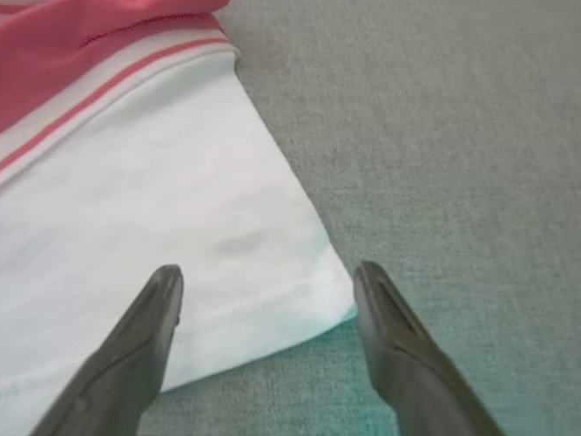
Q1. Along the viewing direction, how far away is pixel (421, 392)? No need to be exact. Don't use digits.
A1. seven centimetres

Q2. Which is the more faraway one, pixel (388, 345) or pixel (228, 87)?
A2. pixel (228, 87)

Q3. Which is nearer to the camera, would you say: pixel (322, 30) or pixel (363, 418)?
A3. pixel (363, 418)

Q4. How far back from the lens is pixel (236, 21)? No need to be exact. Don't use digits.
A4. twenty centimetres

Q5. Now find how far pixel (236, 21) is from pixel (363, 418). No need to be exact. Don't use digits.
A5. seventeen centimetres

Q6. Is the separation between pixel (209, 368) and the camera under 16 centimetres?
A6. yep

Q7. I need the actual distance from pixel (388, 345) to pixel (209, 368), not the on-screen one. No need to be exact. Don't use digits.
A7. six centimetres

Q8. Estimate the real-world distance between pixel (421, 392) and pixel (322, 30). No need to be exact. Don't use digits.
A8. seventeen centimetres

